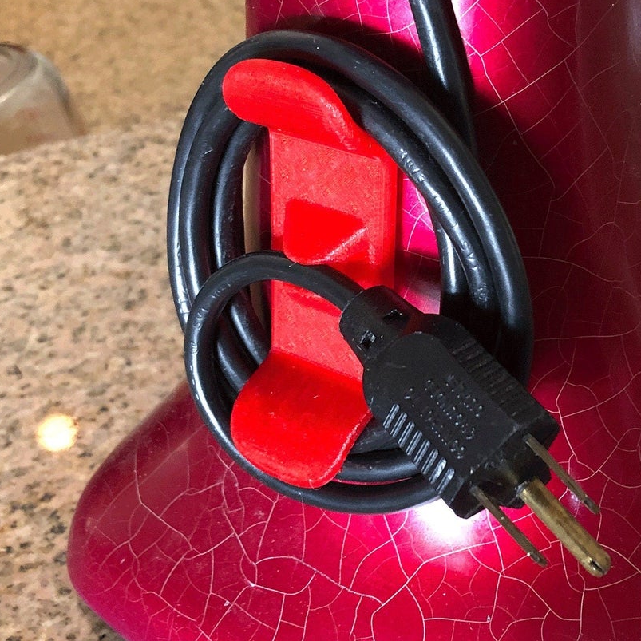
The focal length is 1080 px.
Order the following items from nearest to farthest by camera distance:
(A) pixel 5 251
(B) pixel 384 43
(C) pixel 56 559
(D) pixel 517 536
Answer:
(D) pixel 517 536 < (B) pixel 384 43 < (C) pixel 56 559 < (A) pixel 5 251

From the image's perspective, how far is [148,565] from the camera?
353 millimetres

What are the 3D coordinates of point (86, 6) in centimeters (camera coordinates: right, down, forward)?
(-35, -48, 162)

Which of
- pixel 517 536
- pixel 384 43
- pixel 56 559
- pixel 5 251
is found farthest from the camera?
pixel 5 251

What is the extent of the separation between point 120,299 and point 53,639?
0.64ft

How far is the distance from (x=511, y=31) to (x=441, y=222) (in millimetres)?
55

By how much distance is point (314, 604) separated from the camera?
0.32 metres

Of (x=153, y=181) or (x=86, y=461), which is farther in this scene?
(x=153, y=181)

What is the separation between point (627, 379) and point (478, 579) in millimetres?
70

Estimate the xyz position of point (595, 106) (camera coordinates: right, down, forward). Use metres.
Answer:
(0.07, -0.06, 0.28)

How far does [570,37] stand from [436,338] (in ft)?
0.30

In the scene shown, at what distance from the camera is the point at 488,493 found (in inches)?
9.2

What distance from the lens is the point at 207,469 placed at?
36 cm

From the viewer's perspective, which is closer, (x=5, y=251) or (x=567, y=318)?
(x=567, y=318)

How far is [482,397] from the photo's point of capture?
233 mm

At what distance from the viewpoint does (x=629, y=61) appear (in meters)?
0.29

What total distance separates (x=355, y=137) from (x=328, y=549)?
130 mm

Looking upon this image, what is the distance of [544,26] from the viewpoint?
0.88ft

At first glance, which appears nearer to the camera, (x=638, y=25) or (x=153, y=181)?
(x=638, y=25)

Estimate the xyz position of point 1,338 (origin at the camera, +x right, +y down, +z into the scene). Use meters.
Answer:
(-0.15, 0.01, 0.50)

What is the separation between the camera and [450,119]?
0.27 m

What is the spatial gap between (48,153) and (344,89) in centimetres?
41

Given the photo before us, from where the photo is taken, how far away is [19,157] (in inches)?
25.0
